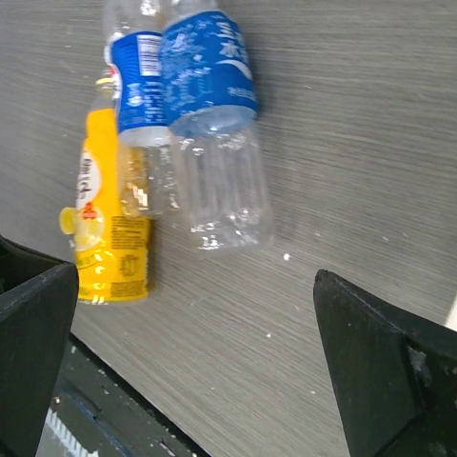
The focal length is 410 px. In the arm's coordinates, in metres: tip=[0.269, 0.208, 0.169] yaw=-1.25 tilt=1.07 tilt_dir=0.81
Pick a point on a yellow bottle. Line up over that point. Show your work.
Yellow bottle: pixel (110, 233)
Where the gripper would land: (352, 257)
Error right in the image ≈ -0.188 m
Error up in the image ≈ 0.014 m
Image right, in the arm's axes = (cos(yaw), sin(yaw)) = (cos(-1.25), sin(-1.25)) = (0.315, -0.949)
Image up, in the arm's axes = (-sin(yaw), cos(yaw)) = (0.949, 0.315)
Move = error right × image right + error up × image up = -0.188 × (0.315, -0.949) + 0.014 × (0.949, 0.315) = (-0.046, 0.183) m
Target = tip + move = (0.269, 0.208) + (-0.046, 0.183) = (0.223, 0.391) m
Length of the move = √((-0.046)² + 0.183²) = 0.189 m
Lined up already (within 0.02 m)? 0.189 ≥ 0.02, so no
